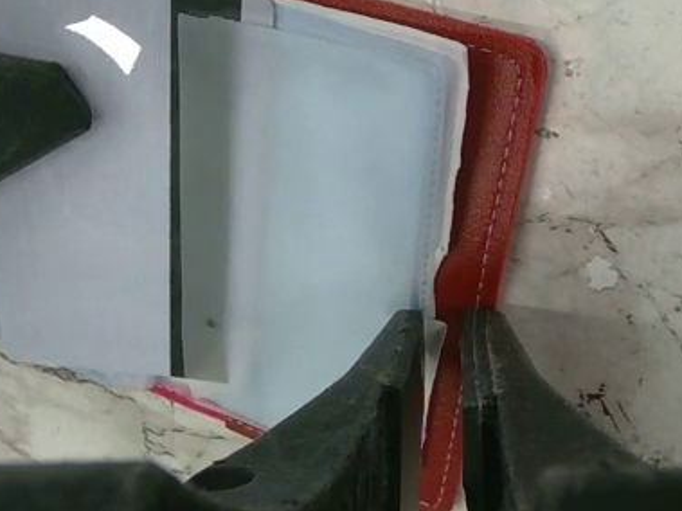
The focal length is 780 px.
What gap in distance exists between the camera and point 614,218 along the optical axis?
5.07 inches

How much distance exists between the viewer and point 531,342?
5.75 inches

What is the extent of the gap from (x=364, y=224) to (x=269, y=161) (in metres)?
0.023

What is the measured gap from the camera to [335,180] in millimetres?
150

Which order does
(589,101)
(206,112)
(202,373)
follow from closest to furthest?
(589,101), (206,112), (202,373)

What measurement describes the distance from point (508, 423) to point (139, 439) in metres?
0.150

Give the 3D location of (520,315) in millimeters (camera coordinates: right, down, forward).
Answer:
(34, 11, 145)

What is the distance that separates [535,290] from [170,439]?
11.2 centimetres

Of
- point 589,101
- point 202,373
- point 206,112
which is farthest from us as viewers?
point 202,373

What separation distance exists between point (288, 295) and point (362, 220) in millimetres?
26

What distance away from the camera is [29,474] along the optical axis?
0.037 metres

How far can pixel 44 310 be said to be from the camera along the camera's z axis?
0.190 m

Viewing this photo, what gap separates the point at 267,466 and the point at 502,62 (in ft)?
0.262

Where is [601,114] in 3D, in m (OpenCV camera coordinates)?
(0.043, -0.024, 0.124)

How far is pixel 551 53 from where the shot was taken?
0.410 feet

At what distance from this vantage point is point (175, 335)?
0.593 ft

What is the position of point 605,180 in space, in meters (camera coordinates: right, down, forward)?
(0.045, -0.013, 0.128)

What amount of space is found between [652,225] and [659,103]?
0.069 feet

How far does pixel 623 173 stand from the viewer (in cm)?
12.5

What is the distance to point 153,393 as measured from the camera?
20.3cm

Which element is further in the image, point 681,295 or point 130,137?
point 130,137

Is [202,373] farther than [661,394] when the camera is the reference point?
Yes

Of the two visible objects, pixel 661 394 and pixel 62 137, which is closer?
pixel 661 394
